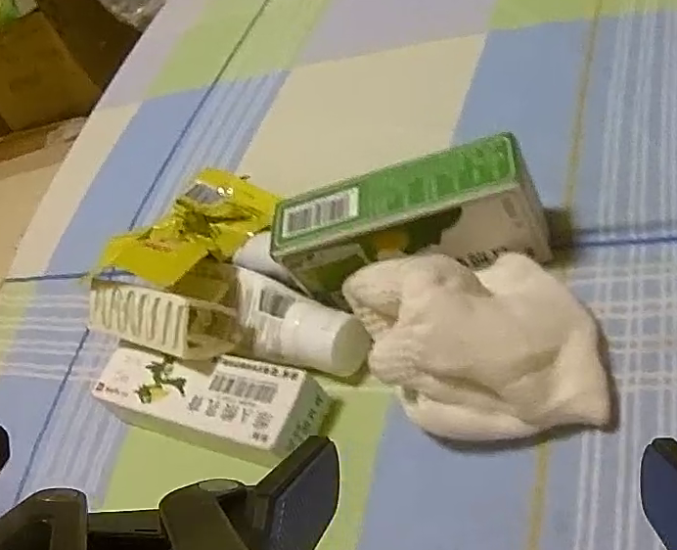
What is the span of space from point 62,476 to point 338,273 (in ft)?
0.65

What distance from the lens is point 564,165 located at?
355 mm

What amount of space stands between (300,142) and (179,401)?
0.19m

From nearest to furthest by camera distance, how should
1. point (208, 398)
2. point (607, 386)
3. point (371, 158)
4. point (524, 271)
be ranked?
point (607, 386) → point (524, 271) → point (208, 398) → point (371, 158)

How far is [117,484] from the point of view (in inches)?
14.16

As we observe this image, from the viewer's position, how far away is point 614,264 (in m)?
0.31

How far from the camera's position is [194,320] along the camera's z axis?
33.5cm

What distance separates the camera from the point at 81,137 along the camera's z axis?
23.94 inches

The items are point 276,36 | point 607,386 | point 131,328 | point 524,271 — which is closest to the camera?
point 607,386

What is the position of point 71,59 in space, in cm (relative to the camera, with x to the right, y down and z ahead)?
(-48.9, -37.6, 121.7)

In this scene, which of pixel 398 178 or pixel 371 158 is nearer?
pixel 398 178

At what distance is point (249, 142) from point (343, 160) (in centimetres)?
8.6

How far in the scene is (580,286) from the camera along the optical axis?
310 millimetres

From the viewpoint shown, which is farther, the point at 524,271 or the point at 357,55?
the point at 357,55

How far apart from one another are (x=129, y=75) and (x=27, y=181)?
73.9 cm

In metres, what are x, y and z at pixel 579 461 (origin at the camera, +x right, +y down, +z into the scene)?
(0.090, 0.071, 0.262)

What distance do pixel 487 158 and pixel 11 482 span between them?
32.7 centimetres

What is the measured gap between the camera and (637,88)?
14.32 inches

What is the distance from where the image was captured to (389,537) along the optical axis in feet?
0.91

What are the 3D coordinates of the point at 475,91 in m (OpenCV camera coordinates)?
(0.078, -0.108, 0.417)

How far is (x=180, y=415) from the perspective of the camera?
1.089 ft

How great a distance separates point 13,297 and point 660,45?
18.52 inches
